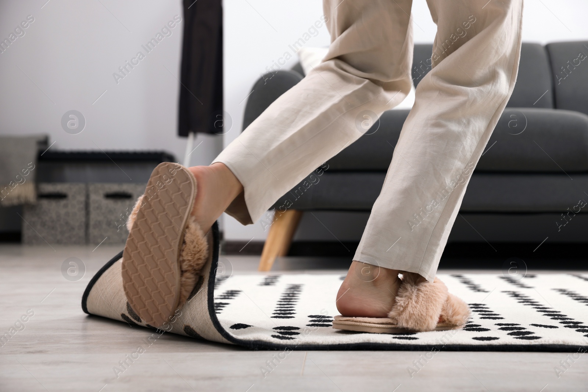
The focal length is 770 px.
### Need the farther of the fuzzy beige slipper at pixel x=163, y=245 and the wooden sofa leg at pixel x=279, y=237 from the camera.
the wooden sofa leg

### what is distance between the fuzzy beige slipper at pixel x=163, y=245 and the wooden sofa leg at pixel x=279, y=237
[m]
roughly 1.093 metres

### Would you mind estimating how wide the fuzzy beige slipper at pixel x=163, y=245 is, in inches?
roughly 4.4 inches

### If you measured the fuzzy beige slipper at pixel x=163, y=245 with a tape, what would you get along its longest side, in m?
roughly 0.223 metres

